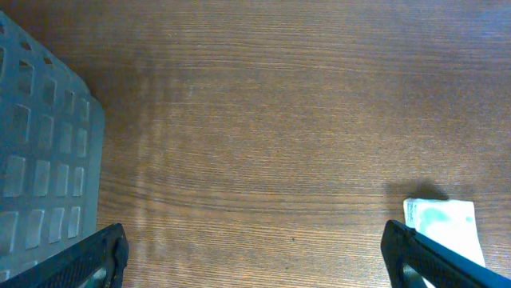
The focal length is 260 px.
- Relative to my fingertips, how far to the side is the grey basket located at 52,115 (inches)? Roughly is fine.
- 7 in left.
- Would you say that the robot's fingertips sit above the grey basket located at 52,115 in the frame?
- No.
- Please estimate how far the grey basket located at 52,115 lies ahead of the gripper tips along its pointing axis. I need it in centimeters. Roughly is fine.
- 13 cm.
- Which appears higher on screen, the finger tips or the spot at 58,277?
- The finger tips.
